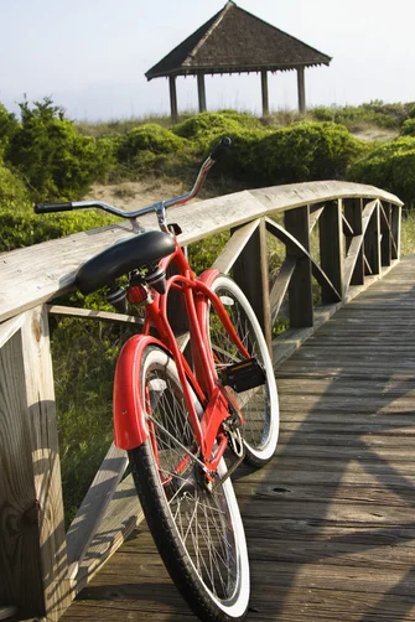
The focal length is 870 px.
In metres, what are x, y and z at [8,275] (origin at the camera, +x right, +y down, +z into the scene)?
(-0.46, -0.08, 2.01)

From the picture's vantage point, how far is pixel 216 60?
88.1 ft

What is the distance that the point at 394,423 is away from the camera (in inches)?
143

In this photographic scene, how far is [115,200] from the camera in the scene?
1665 centimetres

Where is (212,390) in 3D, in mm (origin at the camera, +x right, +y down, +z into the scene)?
(15, 236, 2582)

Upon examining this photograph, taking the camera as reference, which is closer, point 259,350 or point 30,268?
point 30,268

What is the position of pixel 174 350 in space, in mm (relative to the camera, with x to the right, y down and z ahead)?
(-87, 102, 2277)

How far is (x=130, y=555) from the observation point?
2566 millimetres

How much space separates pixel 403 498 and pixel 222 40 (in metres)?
26.7

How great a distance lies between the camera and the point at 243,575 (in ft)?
7.34

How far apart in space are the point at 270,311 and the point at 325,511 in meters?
1.77

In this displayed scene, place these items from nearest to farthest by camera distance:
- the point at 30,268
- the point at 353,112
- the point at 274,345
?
the point at 30,268 < the point at 274,345 < the point at 353,112

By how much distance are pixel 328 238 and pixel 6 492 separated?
14.2 ft

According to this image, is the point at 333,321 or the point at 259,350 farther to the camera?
the point at 333,321

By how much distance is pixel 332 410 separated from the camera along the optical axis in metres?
3.85

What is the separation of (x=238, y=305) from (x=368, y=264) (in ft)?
14.5

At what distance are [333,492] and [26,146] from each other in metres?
12.3

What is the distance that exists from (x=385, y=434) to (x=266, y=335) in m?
1.00

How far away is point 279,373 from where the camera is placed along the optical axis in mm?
4505

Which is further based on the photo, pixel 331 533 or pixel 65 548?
pixel 331 533

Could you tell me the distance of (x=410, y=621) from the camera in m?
2.12

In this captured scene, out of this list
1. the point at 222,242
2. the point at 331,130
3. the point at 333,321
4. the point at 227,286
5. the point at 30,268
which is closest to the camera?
the point at 30,268

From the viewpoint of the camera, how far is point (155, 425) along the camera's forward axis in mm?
2151
